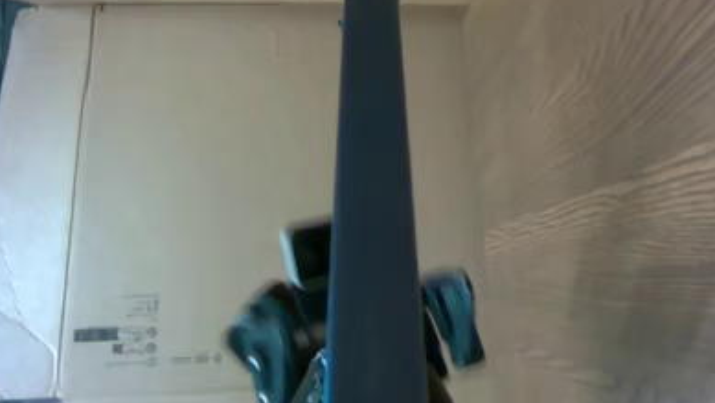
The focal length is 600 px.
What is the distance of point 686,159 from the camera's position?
0.374m

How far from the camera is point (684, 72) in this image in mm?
369

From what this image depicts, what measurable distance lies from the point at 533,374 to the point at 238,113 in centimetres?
59.8

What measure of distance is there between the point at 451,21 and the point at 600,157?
582mm

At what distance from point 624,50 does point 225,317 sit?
69.0 cm

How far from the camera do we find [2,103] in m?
0.967

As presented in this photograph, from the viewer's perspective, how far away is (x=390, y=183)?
8.6cm

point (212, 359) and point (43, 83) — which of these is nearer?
point (212, 359)

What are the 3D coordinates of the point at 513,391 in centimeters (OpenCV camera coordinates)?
(21.6, 25.9, 82.0)

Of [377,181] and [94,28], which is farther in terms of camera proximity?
[94,28]

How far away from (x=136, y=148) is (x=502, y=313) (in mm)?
619

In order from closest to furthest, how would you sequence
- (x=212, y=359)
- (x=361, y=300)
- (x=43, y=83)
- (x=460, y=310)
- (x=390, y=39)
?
1. (x=361, y=300)
2. (x=390, y=39)
3. (x=460, y=310)
4. (x=212, y=359)
5. (x=43, y=83)

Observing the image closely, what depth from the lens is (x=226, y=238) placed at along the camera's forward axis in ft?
3.101

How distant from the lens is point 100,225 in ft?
3.074

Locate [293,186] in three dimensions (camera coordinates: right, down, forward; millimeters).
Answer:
(-101, -25, 966)

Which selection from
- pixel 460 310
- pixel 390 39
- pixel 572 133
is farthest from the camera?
pixel 572 133

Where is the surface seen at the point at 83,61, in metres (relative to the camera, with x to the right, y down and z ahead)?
(-0.443, -0.228, 0.981)

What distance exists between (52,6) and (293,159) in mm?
471

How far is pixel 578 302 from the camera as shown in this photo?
573 mm

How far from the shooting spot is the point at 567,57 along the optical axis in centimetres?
55.6

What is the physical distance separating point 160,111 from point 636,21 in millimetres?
760

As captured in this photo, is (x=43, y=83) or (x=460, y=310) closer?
(x=460, y=310)

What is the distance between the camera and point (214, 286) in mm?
930
